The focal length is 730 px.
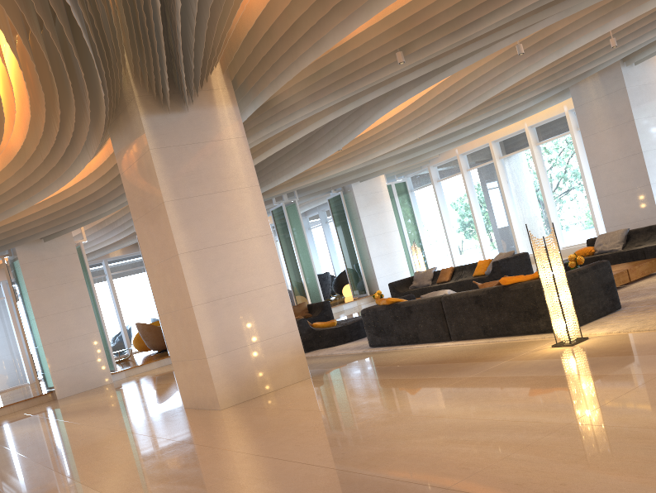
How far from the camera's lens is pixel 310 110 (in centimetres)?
1061

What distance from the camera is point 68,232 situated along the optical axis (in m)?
16.6

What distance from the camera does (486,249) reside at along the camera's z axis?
831 inches

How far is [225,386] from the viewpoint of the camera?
8646mm

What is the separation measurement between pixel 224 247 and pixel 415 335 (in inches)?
106

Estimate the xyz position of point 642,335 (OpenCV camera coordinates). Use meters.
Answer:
(2.74, 0.77, 6.20)

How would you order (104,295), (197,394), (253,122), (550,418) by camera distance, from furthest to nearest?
(104,295), (253,122), (197,394), (550,418)

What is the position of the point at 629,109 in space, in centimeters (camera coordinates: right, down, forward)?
(567, -257, 1350)

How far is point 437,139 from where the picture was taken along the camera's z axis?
1818 centimetres

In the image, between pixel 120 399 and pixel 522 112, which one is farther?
pixel 522 112

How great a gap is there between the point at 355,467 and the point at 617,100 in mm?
11325

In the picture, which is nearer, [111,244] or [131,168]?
[131,168]

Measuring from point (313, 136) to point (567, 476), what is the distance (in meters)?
11.7

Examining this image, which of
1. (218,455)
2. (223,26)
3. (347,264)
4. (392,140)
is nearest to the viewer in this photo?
(218,455)

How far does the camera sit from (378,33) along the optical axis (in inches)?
350

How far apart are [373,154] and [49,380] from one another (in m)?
8.97

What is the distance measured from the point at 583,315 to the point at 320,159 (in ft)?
29.6

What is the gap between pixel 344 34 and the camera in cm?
756

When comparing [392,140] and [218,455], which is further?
[392,140]

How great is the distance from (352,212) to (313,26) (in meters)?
14.3

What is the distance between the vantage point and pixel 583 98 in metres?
14.3

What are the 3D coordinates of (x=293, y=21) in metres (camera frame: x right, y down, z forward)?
(-0.34, -2.25, 7.51)

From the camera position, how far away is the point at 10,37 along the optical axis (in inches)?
281
